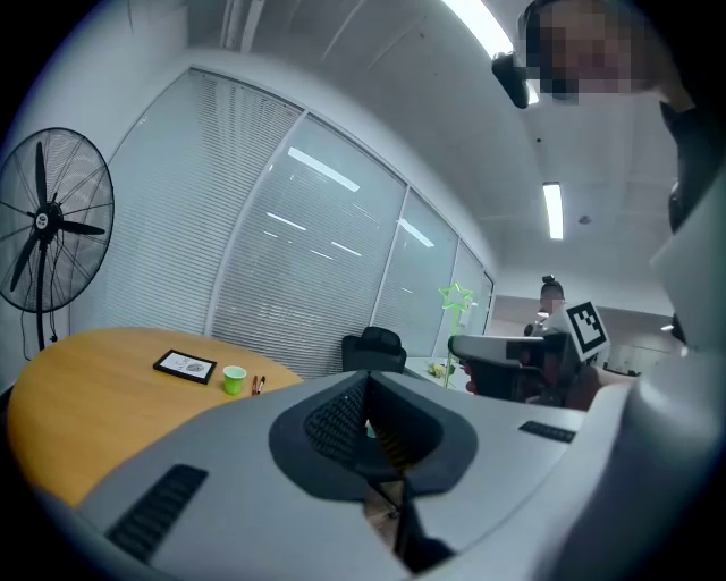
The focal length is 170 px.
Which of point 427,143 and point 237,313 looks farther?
point 427,143

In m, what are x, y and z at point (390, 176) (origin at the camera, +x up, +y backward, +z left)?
(1.023, -1.366, -0.235)

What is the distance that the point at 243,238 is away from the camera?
83.9cm

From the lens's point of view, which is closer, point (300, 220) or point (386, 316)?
point (300, 220)

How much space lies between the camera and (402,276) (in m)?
1.528

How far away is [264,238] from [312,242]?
0.297 meters

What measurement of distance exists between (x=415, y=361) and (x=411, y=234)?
1.208 meters

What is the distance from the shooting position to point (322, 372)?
1.187 meters

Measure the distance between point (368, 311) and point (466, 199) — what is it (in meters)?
2.322

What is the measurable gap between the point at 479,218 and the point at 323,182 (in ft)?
8.811

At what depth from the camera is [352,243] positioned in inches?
48.25

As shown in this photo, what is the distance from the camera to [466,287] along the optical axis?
2322mm

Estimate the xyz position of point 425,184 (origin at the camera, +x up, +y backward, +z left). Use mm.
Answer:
(1161, -1647, -672)

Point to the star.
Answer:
(456, 297)

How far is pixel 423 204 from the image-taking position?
5.362ft

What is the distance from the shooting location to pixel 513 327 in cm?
309.7

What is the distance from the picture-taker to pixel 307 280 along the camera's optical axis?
1.076m
